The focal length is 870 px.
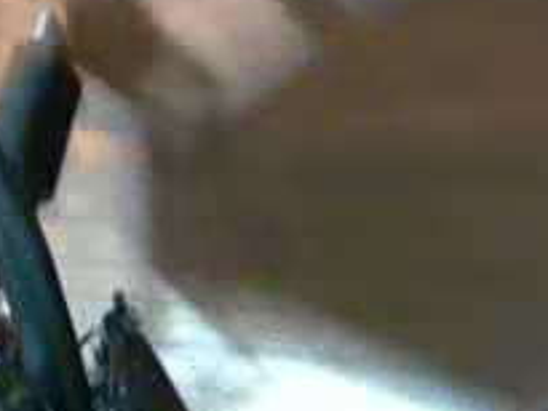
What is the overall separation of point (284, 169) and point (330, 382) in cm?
2.6

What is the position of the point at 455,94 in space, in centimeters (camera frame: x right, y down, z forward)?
(1.8, -1.2, 9.7)

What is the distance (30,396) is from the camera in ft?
0.272

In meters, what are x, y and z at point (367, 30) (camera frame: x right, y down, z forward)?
(0.010, -0.019, 0.098)

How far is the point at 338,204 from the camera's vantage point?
10.4 cm

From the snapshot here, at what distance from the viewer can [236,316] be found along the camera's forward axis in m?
0.113

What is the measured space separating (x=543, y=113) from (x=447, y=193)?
0.50 inches

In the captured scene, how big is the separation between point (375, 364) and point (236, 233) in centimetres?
2.1

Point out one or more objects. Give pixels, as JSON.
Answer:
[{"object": "black cable", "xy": [14, 246]}]

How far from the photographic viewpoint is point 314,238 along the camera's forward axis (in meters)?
0.106

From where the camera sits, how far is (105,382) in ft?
0.270

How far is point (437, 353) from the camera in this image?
0.105 meters

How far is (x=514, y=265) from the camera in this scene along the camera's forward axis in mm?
99

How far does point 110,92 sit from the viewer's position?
0.365 ft
